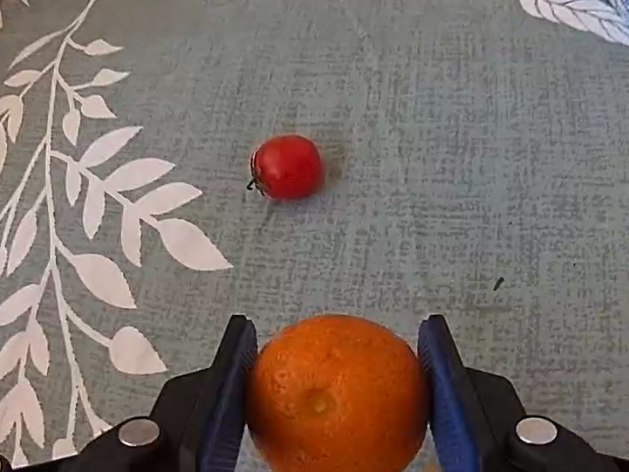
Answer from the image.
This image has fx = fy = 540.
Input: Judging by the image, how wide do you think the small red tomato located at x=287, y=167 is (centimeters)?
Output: 2.9 centimeters.
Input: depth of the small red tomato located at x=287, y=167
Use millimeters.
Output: 210 millimeters.
